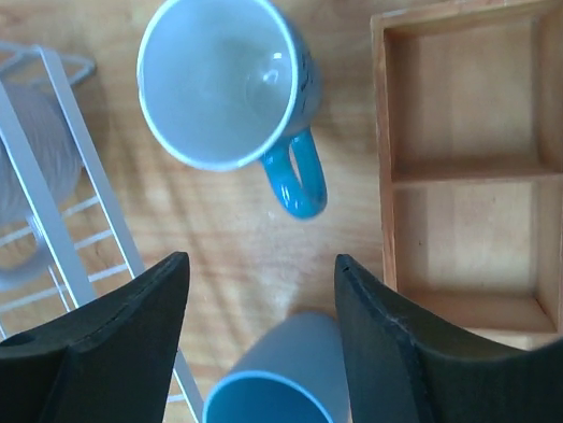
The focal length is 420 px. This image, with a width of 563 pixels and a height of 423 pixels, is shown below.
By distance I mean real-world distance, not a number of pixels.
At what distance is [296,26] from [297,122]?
4.31 inches

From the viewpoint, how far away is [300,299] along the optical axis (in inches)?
12.33

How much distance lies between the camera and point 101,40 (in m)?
0.321

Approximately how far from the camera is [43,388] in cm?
5.8

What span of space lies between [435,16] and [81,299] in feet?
0.796

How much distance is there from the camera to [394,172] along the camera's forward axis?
250mm

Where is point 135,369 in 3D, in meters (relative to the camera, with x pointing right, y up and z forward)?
(-0.033, -0.036, 0.095)

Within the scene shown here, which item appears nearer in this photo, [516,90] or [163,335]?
[163,335]

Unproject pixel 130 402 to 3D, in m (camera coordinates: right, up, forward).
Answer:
(-0.033, -0.042, 0.092)

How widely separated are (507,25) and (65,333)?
261 millimetres

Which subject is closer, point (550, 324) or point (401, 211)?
point (550, 324)

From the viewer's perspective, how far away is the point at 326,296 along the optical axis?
30.6 centimetres

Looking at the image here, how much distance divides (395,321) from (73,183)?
273 mm

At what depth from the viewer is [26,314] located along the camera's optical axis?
412 mm

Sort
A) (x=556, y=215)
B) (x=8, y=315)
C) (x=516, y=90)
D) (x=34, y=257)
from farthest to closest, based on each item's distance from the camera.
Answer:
(x=8, y=315) > (x=34, y=257) > (x=516, y=90) > (x=556, y=215)

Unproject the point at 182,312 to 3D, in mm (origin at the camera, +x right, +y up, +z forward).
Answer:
(-33, -34, 140)

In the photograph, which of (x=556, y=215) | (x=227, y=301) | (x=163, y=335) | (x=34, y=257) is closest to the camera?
(x=163, y=335)

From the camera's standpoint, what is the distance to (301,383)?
0.210 m

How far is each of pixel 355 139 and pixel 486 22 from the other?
98mm

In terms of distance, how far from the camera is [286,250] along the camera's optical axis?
30.8 centimetres

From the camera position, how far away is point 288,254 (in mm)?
309

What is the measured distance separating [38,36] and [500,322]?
0.398 meters

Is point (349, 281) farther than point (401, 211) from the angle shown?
No
